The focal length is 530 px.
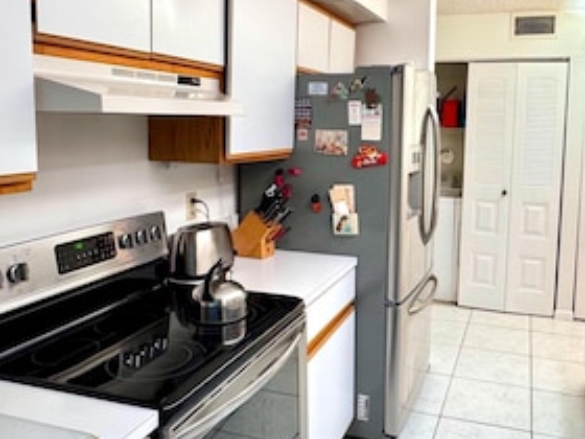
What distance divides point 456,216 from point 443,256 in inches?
13.8

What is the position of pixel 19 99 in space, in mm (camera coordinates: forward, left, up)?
(1185, 564, 260)

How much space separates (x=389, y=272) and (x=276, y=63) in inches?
40.9

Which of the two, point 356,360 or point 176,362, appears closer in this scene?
point 176,362

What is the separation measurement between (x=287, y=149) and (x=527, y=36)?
242 cm

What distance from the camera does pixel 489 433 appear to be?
2.57 metres

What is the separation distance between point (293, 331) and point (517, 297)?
9.64 ft

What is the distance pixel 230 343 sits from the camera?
59.0 inches

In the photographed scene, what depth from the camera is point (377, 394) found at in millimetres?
2497

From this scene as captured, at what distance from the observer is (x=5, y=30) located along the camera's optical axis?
113cm

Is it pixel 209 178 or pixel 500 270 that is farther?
pixel 500 270

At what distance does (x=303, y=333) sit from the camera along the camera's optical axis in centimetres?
181

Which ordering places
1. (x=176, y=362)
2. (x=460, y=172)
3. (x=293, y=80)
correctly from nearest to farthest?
(x=176, y=362), (x=293, y=80), (x=460, y=172)

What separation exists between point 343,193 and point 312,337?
0.66m

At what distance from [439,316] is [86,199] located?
3012 mm

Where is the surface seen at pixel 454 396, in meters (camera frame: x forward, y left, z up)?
(2.92, -0.92, -0.97)

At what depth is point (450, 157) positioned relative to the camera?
457cm

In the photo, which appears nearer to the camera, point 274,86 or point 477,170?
point 274,86

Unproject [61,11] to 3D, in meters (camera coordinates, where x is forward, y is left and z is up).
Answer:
(1.25, 0.52, 0.48)

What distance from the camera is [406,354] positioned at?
2546mm

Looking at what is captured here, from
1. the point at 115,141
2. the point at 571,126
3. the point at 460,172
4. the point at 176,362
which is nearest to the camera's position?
the point at 176,362

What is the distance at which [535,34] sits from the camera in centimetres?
361

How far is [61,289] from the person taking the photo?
5.44 feet
